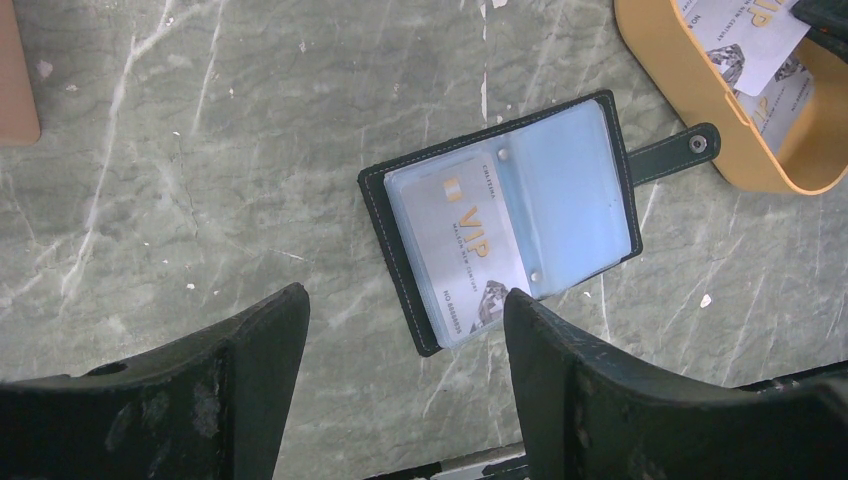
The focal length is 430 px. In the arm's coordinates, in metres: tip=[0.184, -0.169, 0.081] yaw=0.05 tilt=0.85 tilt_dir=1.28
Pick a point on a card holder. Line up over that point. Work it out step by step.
Card holder: at (504, 204)
Spot straight below the gripper: (358, 261)
Offset right in the image ≈ 0.076 m
Offset up in the image ≈ 0.029 m
Image right, in the arm's axes = (cos(yaw), sin(yaw)) = (cos(0.05), sin(0.05)) = (0.999, 0.050)
Image up, in the arm's axes = (-sin(yaw), cos(yaw)) = (-0.050, 0.999)
Move = offset right × image right + offset up × image up = 0.076 × (0.999, 0.050) + 0.029 × (-0.050, 0.999) = (0.074, 0.033) m
New position = tip + move = (0.184, -0.169) + (0.074, 0.033) = (0.258, -0.136) m
Length of the move = √(0.074² + 0.033²) = 0.081 m
Lined up to begin with (within 0.02 m)? 0.081 ≥ 0.02, so no
